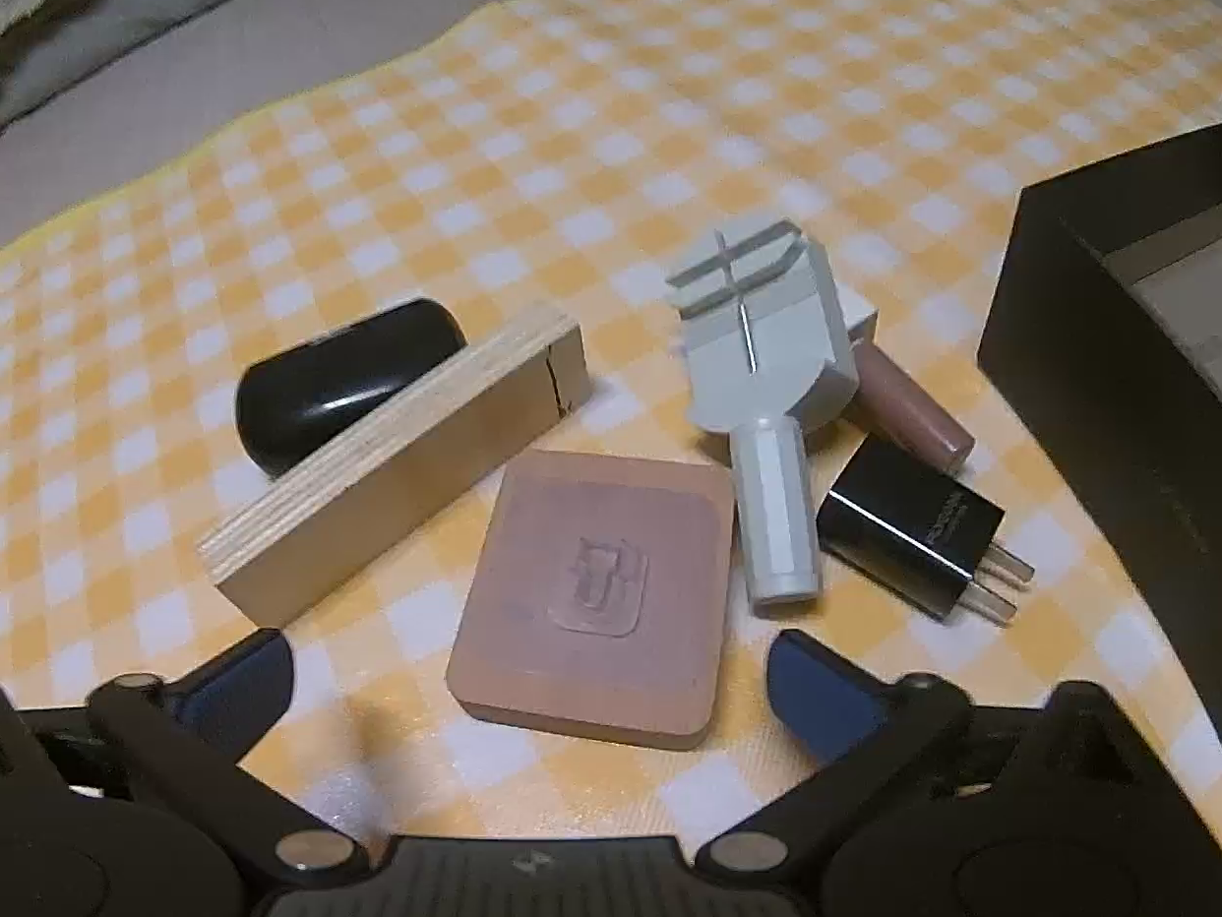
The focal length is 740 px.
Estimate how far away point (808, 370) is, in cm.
17.9
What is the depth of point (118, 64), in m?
0.547
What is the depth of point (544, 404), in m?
0.219
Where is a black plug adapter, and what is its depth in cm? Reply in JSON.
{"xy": [913, 535], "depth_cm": 16.4}
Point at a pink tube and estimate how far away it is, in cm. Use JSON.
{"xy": [913, 412], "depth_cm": 18.4}
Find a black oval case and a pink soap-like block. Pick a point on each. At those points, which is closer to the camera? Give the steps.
Black oval case: pixel (347, 383), depth ≈ 21.7 cm
Pink soap-like block: pixel (598, 594), depth ≈ 17.6 cm
Comparison: 17.6 < 21.7
Answer: pink soap-like block
